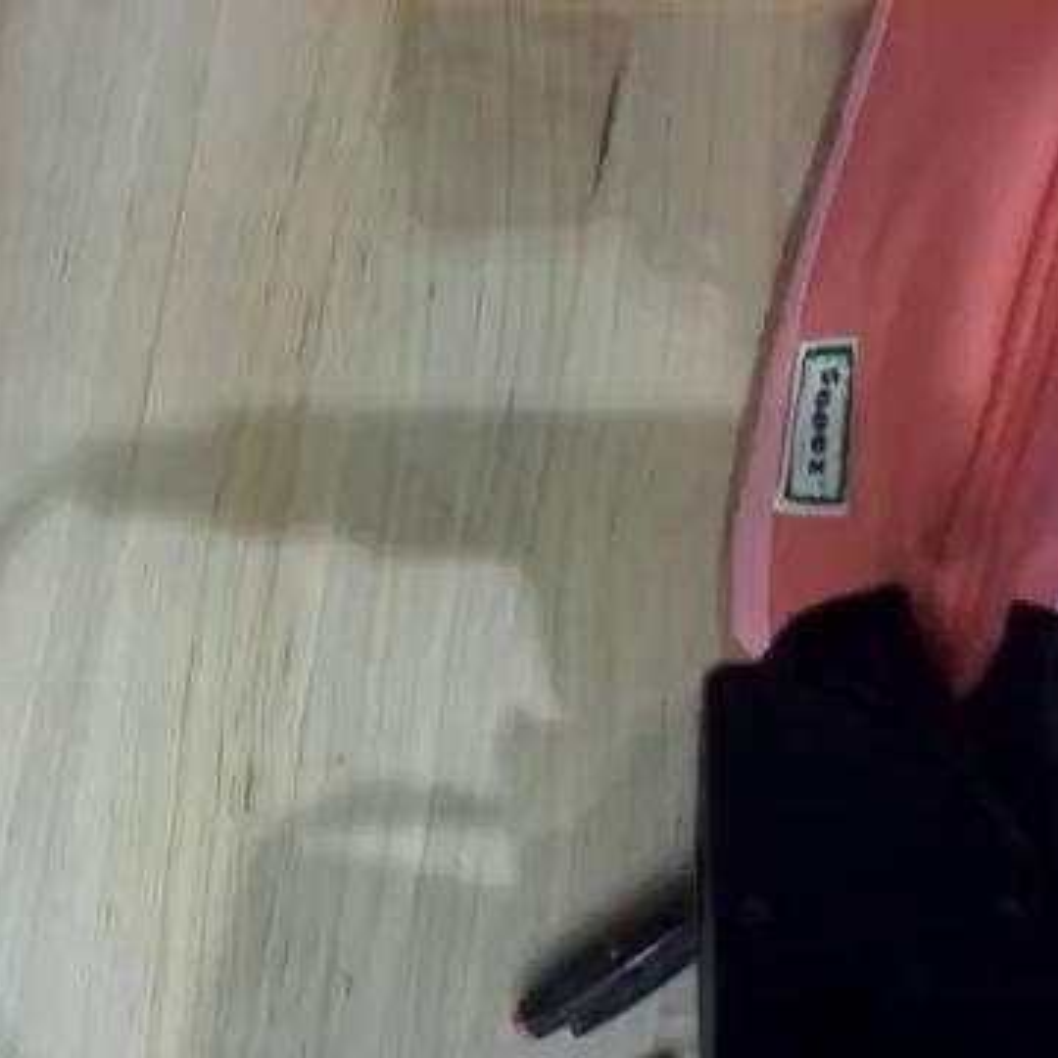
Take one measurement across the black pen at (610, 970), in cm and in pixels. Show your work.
Physical size ≈ 1.7 cm
Endpoints: (591, 940), (633, 1004)
Size in pixels = √((633 − 591)² + (1004 − 940)²) = 77 px
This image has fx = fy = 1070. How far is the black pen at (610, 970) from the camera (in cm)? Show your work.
Depth = focal length × physical size ÷ size in pixels = 1070 × 1.7 ÷ 77 = 23.6 cm
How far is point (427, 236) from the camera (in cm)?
25.1
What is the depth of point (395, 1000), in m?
0.24
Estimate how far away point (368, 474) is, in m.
0.25
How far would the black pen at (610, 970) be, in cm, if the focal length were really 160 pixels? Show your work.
Depth = focal length × physical size ÷ size in pixels = 160 × 1.7 ÷ 77 = 3.5 cm
